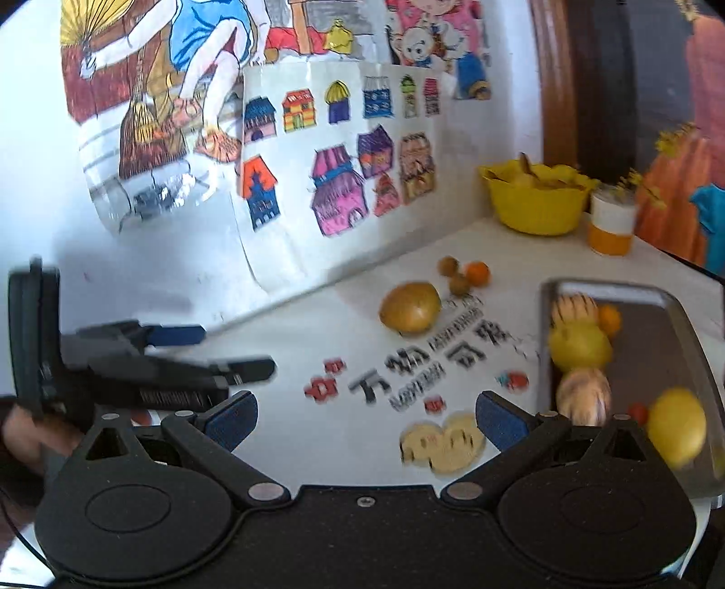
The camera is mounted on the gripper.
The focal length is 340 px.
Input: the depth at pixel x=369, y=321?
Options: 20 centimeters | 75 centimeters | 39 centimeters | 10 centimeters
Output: 39 centimeters
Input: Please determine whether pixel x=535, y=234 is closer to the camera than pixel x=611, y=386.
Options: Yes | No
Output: No
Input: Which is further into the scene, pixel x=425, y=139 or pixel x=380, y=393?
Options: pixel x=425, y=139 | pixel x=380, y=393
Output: pixel x=425, y=139
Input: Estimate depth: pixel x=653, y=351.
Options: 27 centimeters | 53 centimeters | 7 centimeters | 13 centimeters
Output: 27 centimeters
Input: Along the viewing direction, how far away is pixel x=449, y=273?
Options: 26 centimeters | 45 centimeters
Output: 45 centimeters
